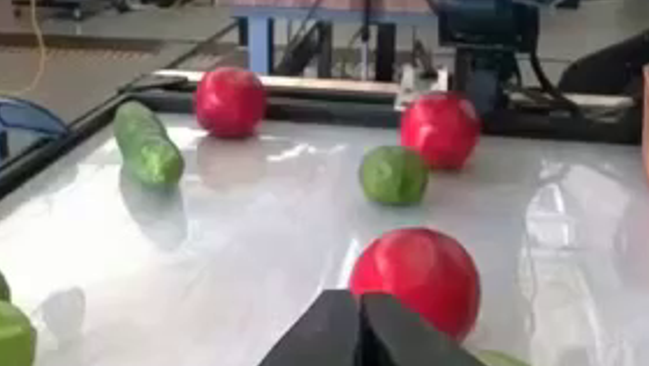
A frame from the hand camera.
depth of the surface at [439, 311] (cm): 37
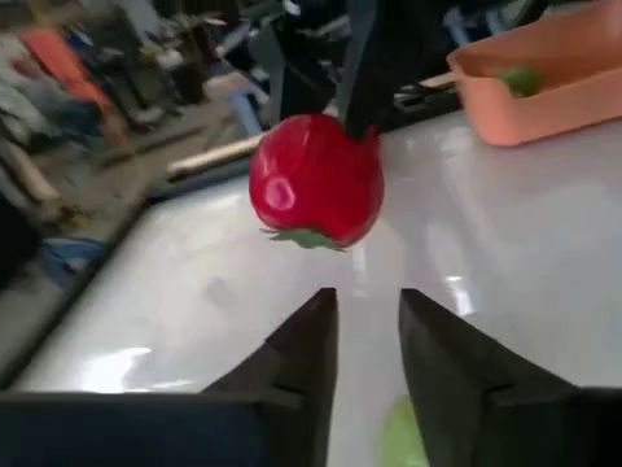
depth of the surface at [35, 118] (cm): 394
